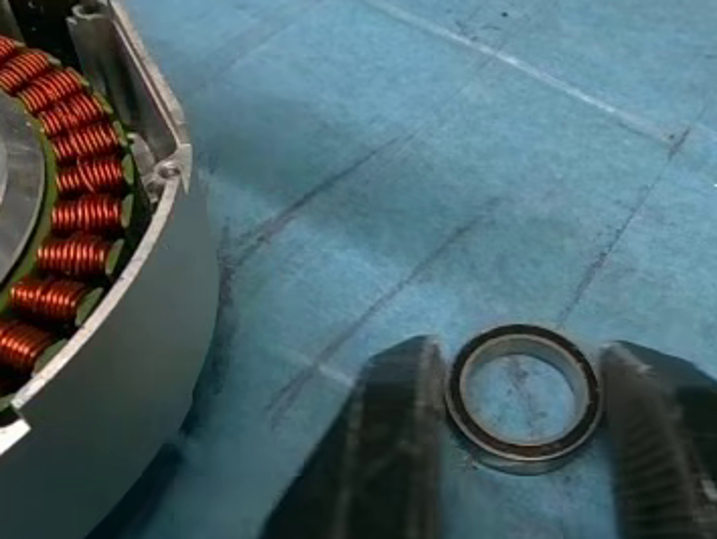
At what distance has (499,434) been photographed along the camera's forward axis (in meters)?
0.102

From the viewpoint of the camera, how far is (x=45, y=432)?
0.248 ft

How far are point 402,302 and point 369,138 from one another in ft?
0.119

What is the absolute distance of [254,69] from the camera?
0.154 metres

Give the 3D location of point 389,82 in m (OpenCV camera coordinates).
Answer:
(0.006, -0.035, 0.150)

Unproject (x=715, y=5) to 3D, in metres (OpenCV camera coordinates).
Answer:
(0.076, -0.056, 0.165)

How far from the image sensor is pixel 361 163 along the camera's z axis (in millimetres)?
137

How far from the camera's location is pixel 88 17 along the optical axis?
111 mm

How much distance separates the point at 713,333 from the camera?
0.109 m

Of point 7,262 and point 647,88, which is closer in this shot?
point 7,262

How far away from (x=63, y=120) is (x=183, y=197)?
26 millimetres

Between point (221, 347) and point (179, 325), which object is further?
point (221, 347)

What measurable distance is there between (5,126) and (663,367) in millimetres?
85

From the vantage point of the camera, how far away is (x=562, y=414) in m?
0.105

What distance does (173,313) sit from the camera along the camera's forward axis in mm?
89

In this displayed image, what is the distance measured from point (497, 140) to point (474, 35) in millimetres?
32

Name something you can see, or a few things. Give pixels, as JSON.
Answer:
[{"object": "small ring", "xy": [523, 396]}]

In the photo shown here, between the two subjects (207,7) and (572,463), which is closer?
(572,463)
